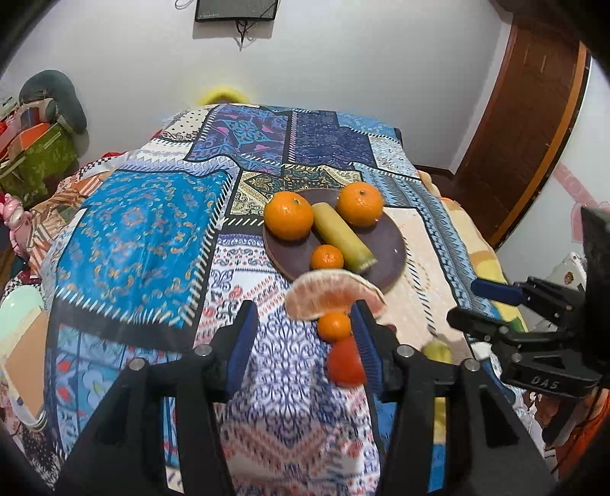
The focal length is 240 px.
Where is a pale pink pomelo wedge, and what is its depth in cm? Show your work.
Position in the image: (333, 293)
Opposite edges: (333, 269), (336, 311)
Apparent size = √((336 − 333)² + (311 − 269)²) = 42 px
Actual size ≈ 4.2 cm
Depth = focal length × actual size ÷ apparent size = 240 × 4.2 ÷ 42 = 24.0 cm
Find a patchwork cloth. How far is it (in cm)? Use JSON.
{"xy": [133, 237], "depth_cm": 22.6}
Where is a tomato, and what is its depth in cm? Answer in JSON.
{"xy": [345, 362], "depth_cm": 17.5}
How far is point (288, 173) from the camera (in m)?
0.427
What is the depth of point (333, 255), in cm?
26.1
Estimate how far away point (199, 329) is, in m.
0.196
